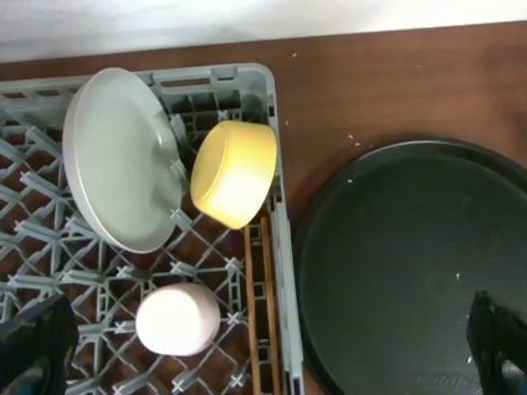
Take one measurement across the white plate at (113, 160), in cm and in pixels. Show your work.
Actual span ≈ 18.3 cm
Edges: (93, 76), (152, 251)
Apparent span = √((152 − 93)² + (251 − 76)²) = 185 px
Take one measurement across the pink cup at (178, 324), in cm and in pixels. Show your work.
Actual span ≈ 6.2 cm
Edges: (178, 283), (178, 355)
Apparent span = 355 − 283 = 72 px
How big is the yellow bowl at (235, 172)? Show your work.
Actual span ≈ 10.3 cm
Edges: (217, 220), (249, 123)
Apparent span = √((249 − 217)² + (220 − 123)²) = 102 px
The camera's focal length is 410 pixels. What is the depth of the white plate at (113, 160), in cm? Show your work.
Depth = focal length × actual span ÷ apparent span = 410 × 18.3 ÷ 185 = 40.6 cm
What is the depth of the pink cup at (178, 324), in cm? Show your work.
Depth = focal length × actual span ÷ apparent span = 410 × 6.2 ÷ 72 = 35.3 cm
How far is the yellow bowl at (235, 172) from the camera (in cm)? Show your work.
Depth = focal length × actual span ÷ apparent span = 410 × 10.3 ÷ 102 = 41.4 cm
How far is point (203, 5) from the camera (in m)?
0.517
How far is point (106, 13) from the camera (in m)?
0.512
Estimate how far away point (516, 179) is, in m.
0.505
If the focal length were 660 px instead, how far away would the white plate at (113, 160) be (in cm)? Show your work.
Depth = focal length × actual span ÷ apparent span = 660 × 18.3 ÷ 185 = 65.3 cm
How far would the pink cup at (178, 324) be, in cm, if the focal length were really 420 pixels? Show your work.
Depth = focal length × actual span ÷ apparent span = 420 × 6.2 ÷ 72 = 36.2 cm
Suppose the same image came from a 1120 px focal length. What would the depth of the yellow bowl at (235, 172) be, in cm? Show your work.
Depth = focal length × actual span ÷ apparent span = 1120 × 10.3 ÷ 102 = 113.1 cm
